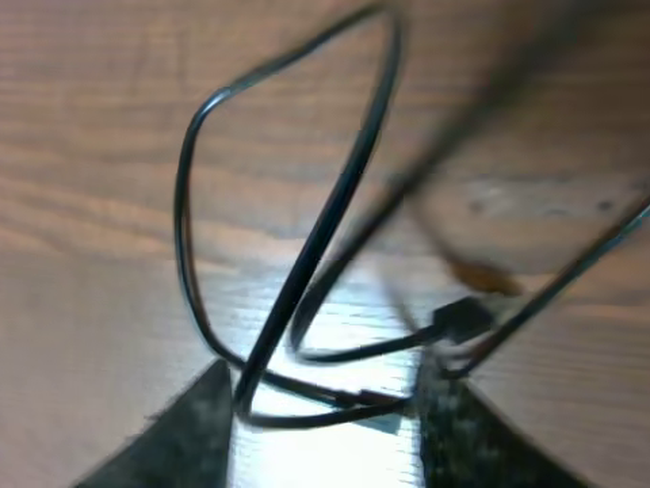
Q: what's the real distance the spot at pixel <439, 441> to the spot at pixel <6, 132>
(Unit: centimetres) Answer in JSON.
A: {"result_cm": 26.1}
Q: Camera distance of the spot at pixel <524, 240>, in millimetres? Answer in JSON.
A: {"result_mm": 174}
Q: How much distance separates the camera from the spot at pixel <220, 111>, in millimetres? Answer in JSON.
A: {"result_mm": 195}
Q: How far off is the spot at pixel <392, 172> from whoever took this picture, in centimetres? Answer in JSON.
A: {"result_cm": 18.1}
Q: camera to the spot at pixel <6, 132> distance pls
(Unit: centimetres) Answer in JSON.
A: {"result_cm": 22.7}
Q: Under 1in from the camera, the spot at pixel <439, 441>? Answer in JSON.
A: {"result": false}
